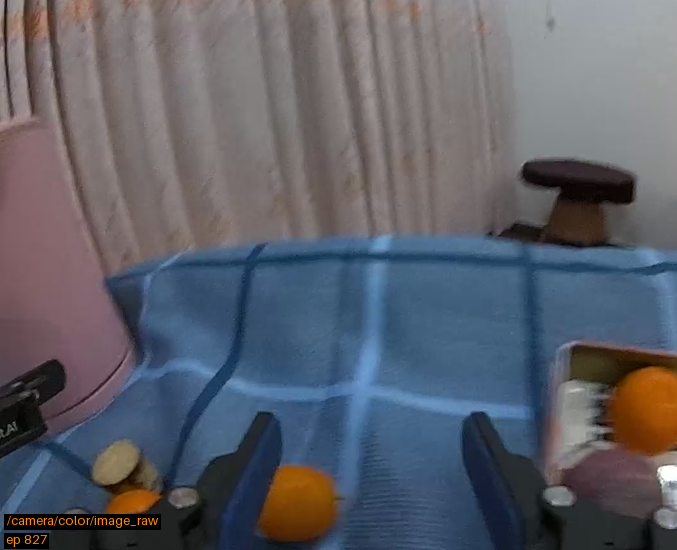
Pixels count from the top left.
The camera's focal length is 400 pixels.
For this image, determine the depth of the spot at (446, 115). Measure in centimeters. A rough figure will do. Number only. 178
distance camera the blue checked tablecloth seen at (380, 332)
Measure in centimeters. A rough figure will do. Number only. 25
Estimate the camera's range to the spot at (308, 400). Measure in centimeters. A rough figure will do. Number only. 23
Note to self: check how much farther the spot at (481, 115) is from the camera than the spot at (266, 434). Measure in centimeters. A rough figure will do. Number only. 183
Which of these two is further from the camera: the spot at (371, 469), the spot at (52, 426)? spot at (52, 426)
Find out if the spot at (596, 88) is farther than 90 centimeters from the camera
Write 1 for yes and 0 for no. 1
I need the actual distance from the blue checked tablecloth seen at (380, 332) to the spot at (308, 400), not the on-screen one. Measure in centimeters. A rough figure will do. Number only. 6
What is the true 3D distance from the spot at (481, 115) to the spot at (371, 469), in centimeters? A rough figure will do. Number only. 215
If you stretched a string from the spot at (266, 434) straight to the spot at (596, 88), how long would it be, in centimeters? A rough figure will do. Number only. 251
